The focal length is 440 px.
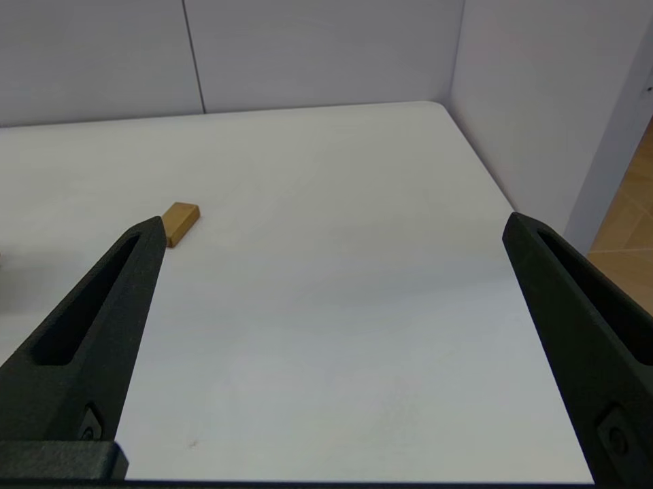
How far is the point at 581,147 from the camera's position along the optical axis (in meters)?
0.35

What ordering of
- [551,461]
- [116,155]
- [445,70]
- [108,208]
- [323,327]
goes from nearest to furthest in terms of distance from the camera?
[551,461]
[323,327]
[108,208]
[116,155]
[445,70]

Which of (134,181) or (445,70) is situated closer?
(134,181)

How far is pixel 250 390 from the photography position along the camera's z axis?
29.7cm

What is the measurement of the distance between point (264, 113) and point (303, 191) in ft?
0.82

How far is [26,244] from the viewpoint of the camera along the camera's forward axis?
436 mm

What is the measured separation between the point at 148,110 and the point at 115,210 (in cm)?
27.2

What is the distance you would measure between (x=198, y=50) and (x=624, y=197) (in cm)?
214.8

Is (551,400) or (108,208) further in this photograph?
(108,208)

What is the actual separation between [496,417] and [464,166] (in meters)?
0.33

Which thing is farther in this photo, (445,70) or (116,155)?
(445,70)

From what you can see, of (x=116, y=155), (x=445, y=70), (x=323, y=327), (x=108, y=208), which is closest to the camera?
(x=323, y=327)

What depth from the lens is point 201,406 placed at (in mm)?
288

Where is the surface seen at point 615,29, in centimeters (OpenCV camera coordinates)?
(19.2, -14.4, 30.8)

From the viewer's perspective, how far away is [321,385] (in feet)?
0.98

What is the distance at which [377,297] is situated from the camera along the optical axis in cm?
36.7

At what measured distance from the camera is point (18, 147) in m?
0.62

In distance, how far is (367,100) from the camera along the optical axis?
710 millimetres

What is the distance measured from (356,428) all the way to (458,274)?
0.17 m

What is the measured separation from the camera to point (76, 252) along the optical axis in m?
0.42

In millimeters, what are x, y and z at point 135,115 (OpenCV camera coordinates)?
(-311, -210, 689)

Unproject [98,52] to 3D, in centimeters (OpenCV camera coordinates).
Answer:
(-34.0, -28.6, 62.6)

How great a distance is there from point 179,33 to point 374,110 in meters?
0.31
